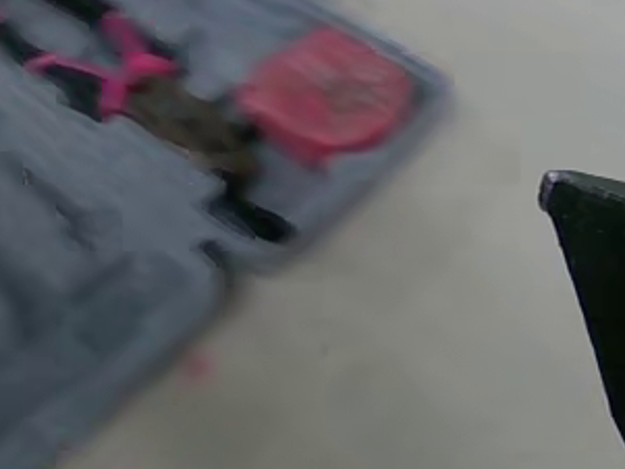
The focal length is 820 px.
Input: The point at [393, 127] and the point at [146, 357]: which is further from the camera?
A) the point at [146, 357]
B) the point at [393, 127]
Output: B
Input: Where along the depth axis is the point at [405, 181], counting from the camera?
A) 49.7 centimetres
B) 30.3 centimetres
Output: B
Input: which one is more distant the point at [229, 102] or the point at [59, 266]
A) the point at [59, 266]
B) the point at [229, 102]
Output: B
